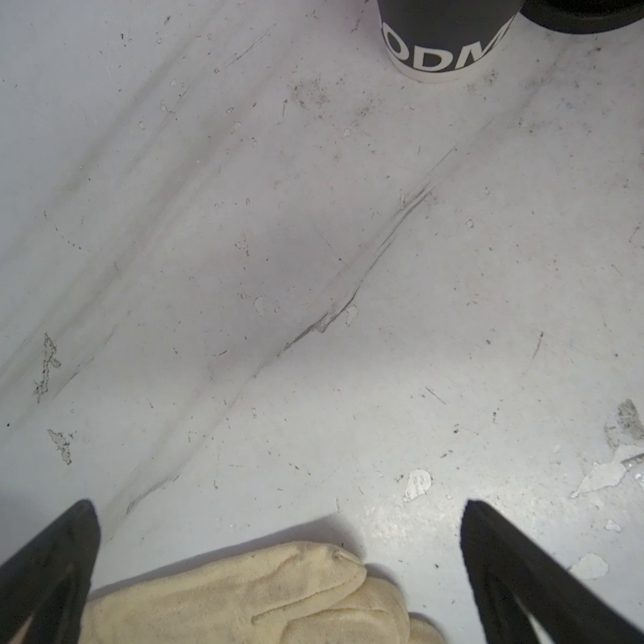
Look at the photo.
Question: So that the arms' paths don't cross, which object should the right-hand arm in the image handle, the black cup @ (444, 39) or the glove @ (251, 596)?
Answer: The black cup.

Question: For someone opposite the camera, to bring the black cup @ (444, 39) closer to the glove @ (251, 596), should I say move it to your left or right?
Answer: Right.

